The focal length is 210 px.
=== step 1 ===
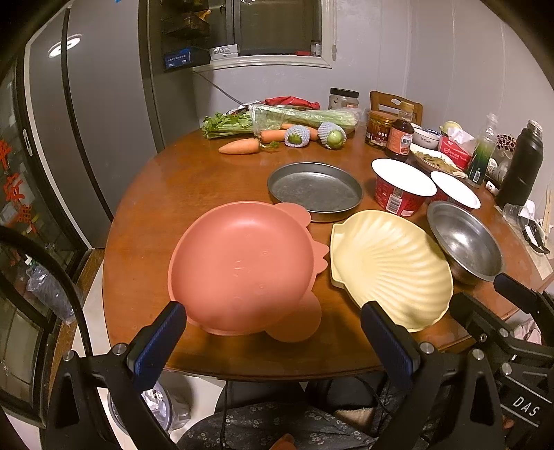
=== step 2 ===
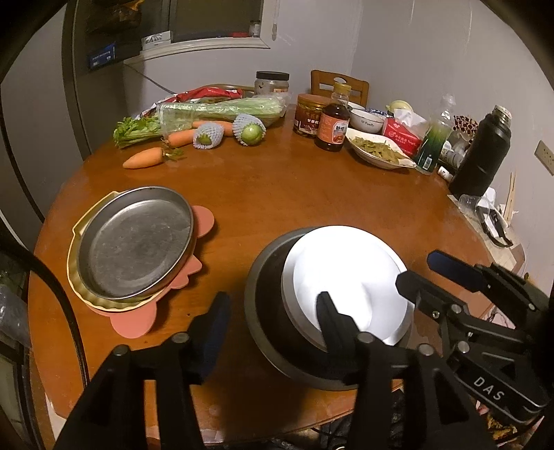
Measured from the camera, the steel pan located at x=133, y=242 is 0.189 m away.
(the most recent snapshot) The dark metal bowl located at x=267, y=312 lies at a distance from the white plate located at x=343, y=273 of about 0.073 m.
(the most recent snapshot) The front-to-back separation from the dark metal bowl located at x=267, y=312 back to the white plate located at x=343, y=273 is 0.028 m.
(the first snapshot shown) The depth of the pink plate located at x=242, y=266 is 0.207 m.
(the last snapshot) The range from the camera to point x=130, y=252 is 0.182 m.
